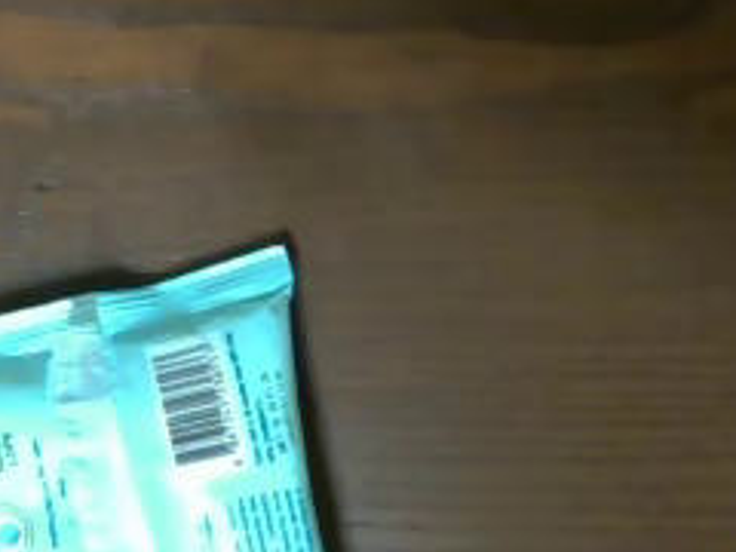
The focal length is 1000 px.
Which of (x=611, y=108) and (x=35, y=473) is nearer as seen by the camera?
(x=35, y=473)

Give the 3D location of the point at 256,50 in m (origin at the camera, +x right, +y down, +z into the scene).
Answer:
(-0.025, -0.049, 0.217)

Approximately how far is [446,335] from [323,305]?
0.089 ft

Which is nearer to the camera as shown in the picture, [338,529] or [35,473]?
[35,473]

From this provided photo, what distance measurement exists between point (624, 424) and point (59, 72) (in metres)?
0.144

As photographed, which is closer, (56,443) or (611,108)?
(56,443)

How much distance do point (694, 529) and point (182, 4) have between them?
158 millimetres

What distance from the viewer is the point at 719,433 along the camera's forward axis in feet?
0.754

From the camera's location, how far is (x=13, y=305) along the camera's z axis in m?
0.215

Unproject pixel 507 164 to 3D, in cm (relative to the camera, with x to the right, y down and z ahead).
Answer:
(2.8, -2.4, 22.3)

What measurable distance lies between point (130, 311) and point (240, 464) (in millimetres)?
40

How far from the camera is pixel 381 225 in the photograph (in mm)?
221

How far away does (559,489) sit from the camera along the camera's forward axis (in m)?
0.228

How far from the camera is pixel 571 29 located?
0.728 feet

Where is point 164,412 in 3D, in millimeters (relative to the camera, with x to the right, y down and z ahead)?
(-42, 28, 201)

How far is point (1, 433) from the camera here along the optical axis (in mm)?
196

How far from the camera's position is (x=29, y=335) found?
0.202m

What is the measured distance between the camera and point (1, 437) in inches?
7.72

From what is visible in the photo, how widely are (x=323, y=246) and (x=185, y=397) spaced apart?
0.045 metres

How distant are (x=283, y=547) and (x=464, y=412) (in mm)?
50

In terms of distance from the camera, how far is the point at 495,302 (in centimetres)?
22.4
